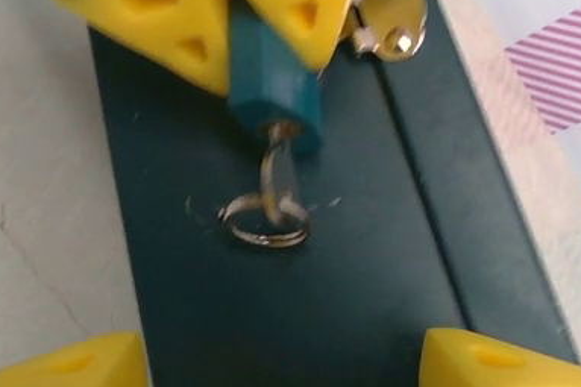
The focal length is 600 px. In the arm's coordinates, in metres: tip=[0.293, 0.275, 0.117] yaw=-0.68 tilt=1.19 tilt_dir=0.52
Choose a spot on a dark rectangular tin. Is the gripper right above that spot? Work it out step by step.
Dark rectangular tin: pixel (372, 228)
Where the gripper would land: (222, 378)
Gap right in the picture ≈ 0.012 m
Gap up in the picture ≈ 0.023 m
Picture right, in the arm's axes = (cos(yaw), sin(yaw)) = (cos(-0.68), sin(-0.68)) = (0.778, -0.629)
Picture up, in the arm's axes = (-sin(yaw), cos(yaw)) = (0.629, 0.778)
Move = gap right × picture right + gap up × picture up = 0.012 × (0.778, -0.629) + 0.023 × (0.629, 0.778) = (0.024, 0.010) m
Target = tip + move = (0.293, 0.275) + (0.024, 0.010) = (0.317, 0.285) m
Distance to move = √(0.024² + 0.010²) = 0.026 m
Lined up (within 0.02 m)? 0.026 ≥ 0.02, so no
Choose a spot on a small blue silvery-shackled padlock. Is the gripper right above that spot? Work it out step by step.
Small blue silvery-shackled padlock: pixel (278, 102)
Where the gripper would land: (222, 378)
Gap right in the picture ≈ -0.015 m (as if seen from straight overhead; perspective puts the point's pixel right of the landing spot)
Gap up in the picture ≈ 0.034 m
Picture right, in the arm's axes = (cos(yaw), sin(yaw)) = (cos(-0.68), sin(-0.68)) = (0.778, -0.629)
Picture up, in the arm's axes = (-sin(yaw), cos(yaw)) = (0.629, 0.778)
Move = gap right × picture right + gap up × picture up = -0.015 × (0.778, -0.629) + 0.034 × (0.629, 0.778) = (0.010, 0.036) m
Target = tip + move = (0.293, 0.275) + (0.010, 0.036) = (0.303, 0.311) m
Distance to move = √(0.010² + 0.036²) = 0.037 m
Lined up (within 0.02 m)? 0.037 ≥ 0.02, so no
